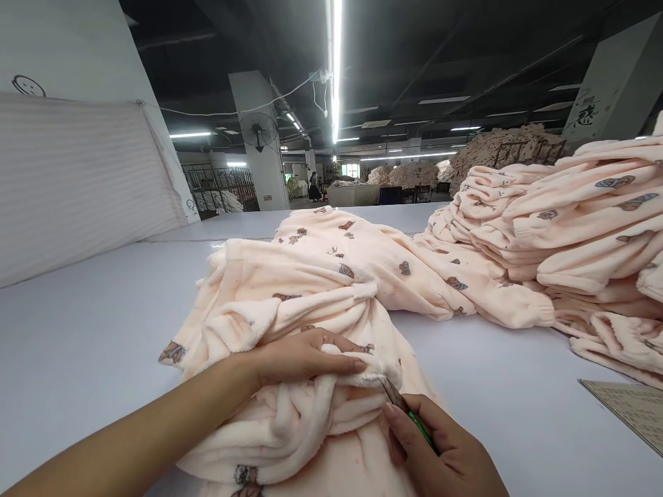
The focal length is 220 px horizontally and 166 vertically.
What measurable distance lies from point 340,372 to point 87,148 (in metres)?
1.789

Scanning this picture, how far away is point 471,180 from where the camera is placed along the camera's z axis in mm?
789

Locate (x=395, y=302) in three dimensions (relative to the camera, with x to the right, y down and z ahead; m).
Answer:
(0.128, 0.147, 0.460)

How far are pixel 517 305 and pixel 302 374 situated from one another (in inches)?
19.95

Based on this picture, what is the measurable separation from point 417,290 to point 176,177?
7.090 ft

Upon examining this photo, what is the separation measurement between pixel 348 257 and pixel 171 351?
1.069 feet

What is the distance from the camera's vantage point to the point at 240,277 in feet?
0.922

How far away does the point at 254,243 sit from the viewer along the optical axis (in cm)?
28.8

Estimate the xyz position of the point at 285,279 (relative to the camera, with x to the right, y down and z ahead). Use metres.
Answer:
(-0.065, 0.057, 0.301)

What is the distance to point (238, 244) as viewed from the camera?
0.277 meters

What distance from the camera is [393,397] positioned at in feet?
0.656

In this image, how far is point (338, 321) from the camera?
0.930 ft

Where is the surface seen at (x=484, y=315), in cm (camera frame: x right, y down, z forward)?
(33.8, 19.9, 52.2)

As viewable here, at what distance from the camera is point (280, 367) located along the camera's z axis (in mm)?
197

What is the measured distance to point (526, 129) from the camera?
3.610 meters

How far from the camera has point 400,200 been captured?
22.939ft

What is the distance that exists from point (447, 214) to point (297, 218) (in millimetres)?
717
